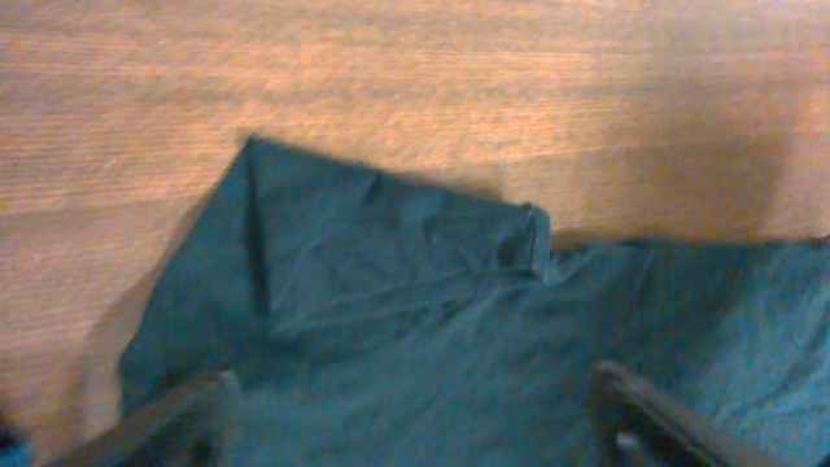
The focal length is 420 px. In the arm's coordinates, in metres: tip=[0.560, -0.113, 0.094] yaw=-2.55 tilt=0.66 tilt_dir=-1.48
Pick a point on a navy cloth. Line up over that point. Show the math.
Navy cloth: at (410, 331)
Where the gripper would land: (335, 332)
Gap right in the picture ~ 0.035 m
Gap up in the picture ~ -0.001 m
Picture right, in the arm's axes = (cos(yaw), sin(yaw)) = (cos(-2.55), sin(-2.55)) = (-0.830, -0.558)
Picture up, in the arm's axes = (-sin(yaw), cos(yaw)) = (0.558, -0.830)
Move = gap right * picture right + gap up * picture up = 0.035 * (-0.830, -0.558) + (-0.001) * (0.558, -0.830) = (-0.030, -0.019) m
New position = tip + move = (0.560, -0.113) + (-0.030, -0.019) = (0.530, -0.132) m
Distance to move = sqrt((-0.030)**2 + (-0.019)**2) = 0.036 m
Already lined up (within 0.02 m)? 0.036 >= 0.02, so no
